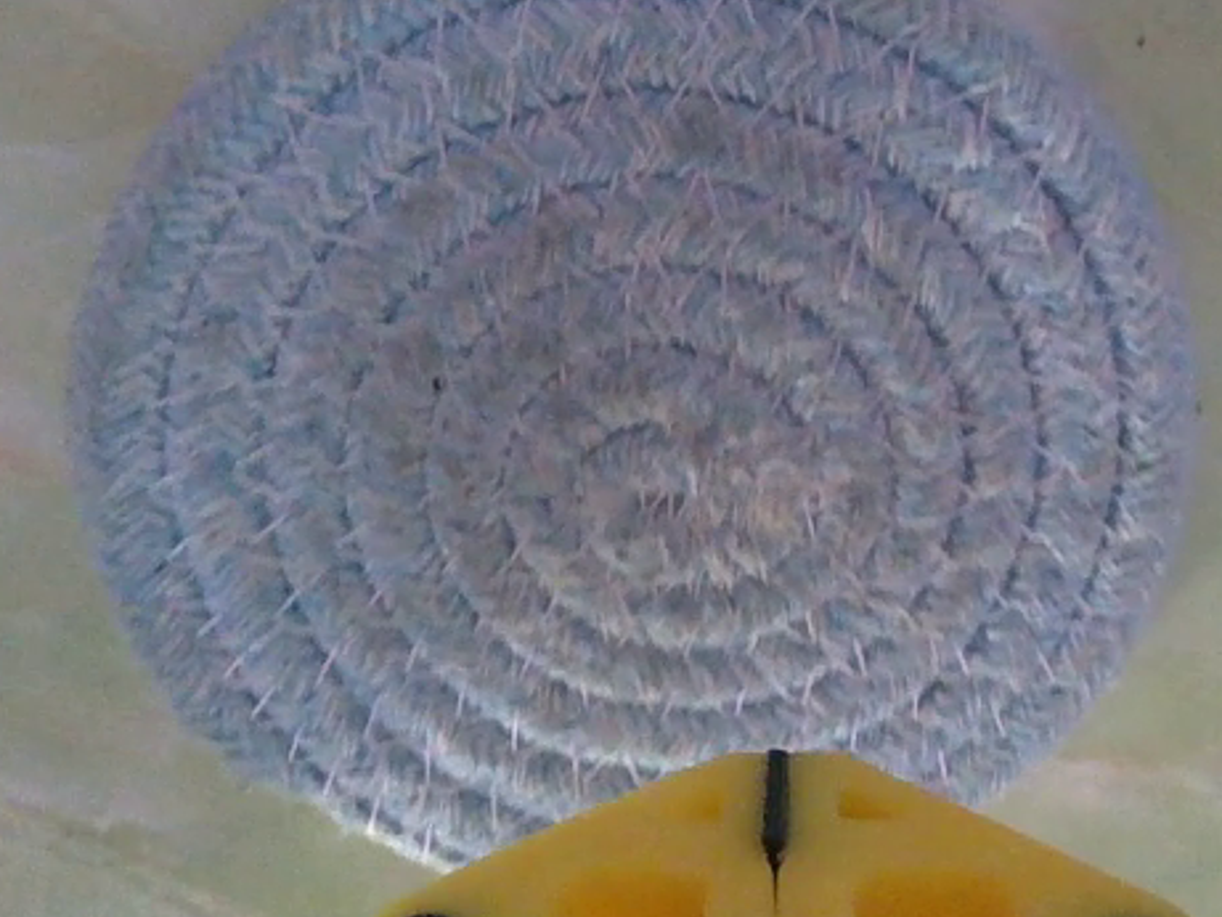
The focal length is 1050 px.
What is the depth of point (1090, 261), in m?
0.10
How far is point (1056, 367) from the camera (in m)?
0.11
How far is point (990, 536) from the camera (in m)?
0.11
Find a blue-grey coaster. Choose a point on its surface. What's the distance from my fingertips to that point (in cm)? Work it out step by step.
Where the fingertips would meet: at (778, 746), depth ≈ 9.5 cm
Blue-grey coaster: at (634, 361), depth ≈ 10.4 cm
Forward = object depth - fingertip depth = 10.4 - 9.5 = 0.9 cm
Right of the fingertips ≈ -1.4 cm
Down from the fingertips ≈ -3.6 cm
Straight-line distance = sqrt(forward^2 + right^2 + down^2) = sqrt(0.9^2 + (-1.4)^2 + (-3.6)^2) = 4.0 cm
